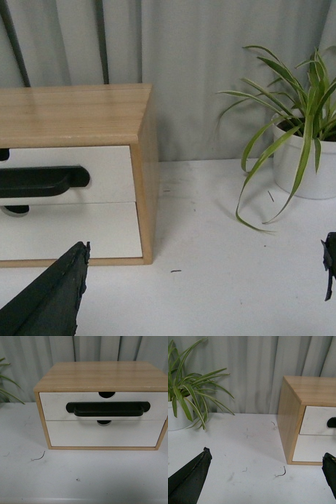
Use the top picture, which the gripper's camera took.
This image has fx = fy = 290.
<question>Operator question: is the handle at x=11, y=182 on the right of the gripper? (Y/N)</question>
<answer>N</answer>
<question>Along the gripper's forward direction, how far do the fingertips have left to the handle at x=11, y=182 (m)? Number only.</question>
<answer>0.196</answer>
